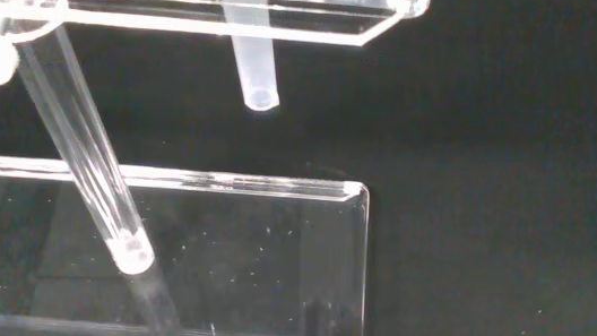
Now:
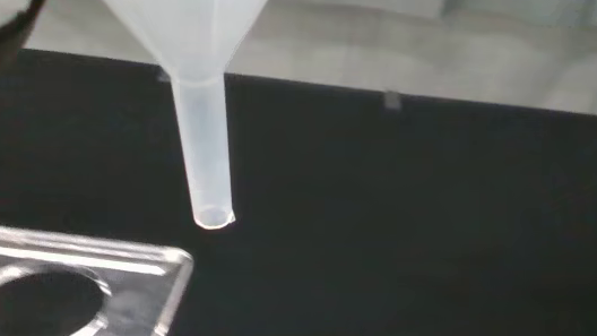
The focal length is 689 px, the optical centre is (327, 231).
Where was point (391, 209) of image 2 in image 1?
out of view
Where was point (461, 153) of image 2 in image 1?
out of view
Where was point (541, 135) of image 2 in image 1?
out of view
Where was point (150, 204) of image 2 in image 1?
out of view
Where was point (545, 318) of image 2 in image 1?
out of view
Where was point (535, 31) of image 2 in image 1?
out of view
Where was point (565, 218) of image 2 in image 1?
out of view
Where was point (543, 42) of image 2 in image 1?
out of view
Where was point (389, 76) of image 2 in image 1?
out of view
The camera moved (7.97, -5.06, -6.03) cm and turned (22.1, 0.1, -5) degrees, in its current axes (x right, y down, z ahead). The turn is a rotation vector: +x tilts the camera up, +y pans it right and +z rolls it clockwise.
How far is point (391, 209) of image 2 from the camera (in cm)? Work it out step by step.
Match in image 1: out of view, so can't triangulate
Estimated depth ≈ 62.6 cm
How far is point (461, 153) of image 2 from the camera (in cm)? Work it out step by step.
Match in image 1: out of view, so can't triangulate
Estimated depth ≈ 72.1 cm
